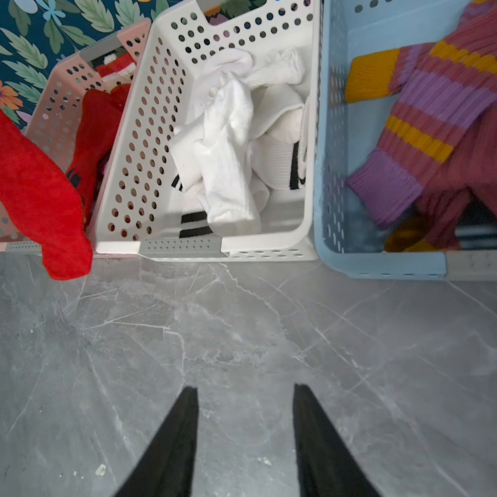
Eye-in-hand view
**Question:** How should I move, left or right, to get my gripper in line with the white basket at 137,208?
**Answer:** Left

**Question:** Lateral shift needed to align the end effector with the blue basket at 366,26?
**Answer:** Right 139 mm

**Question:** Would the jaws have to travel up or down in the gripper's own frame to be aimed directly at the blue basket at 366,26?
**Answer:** Up

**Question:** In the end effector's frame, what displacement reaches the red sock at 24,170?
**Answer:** Left 172 mm, up 37 mm, forward 158 mm

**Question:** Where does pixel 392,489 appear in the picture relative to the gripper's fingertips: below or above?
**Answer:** Below

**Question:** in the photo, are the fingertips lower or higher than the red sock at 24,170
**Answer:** Lower

